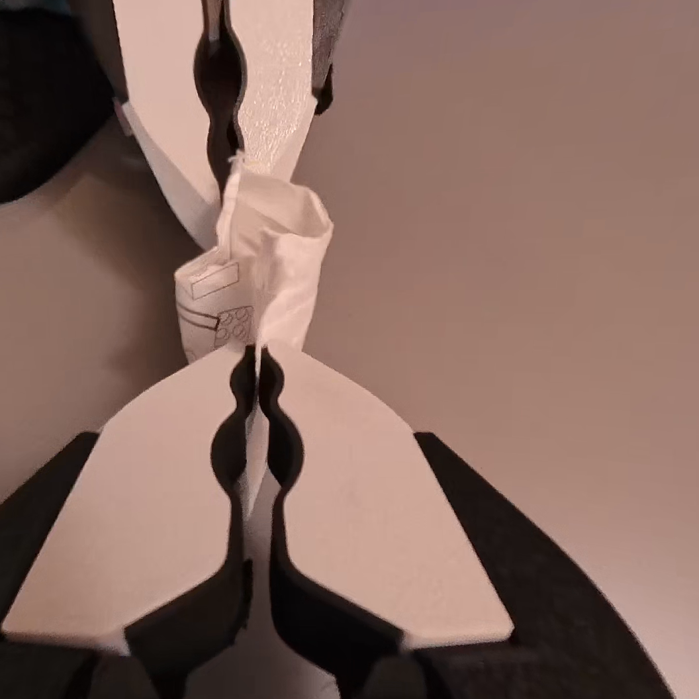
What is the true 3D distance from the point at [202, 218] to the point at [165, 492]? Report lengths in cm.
Somewhere around 11.1 cm.

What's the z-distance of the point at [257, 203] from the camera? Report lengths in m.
Looks like 0.155 m.

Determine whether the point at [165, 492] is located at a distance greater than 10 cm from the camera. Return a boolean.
false

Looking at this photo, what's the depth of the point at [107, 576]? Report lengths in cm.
Looks like 6.4 cm.

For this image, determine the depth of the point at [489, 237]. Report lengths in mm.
250 mm.

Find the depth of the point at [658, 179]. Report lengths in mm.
About 277 mm from the camera.

